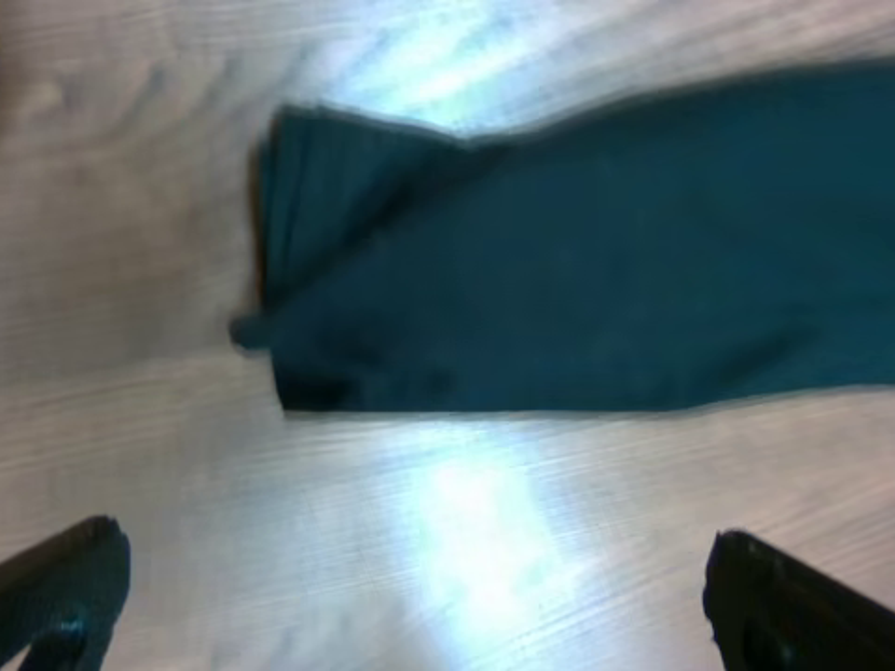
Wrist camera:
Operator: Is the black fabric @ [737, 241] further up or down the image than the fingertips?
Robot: up
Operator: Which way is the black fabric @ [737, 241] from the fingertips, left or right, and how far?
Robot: right: 0.151 metres
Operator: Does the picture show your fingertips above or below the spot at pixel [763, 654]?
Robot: above
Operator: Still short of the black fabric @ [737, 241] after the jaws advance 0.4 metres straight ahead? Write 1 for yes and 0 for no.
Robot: 0
